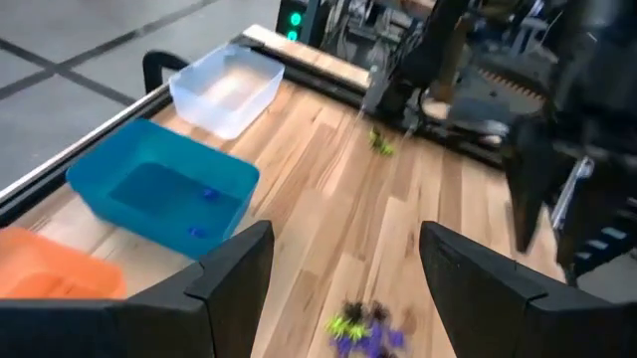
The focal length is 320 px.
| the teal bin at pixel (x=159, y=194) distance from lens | 426 mm |
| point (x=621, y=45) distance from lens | 190 mm |
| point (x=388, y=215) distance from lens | 513 mm |
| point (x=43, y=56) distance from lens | 1862 mm |
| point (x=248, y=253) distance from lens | 78 mm |
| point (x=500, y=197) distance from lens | 619 mm |
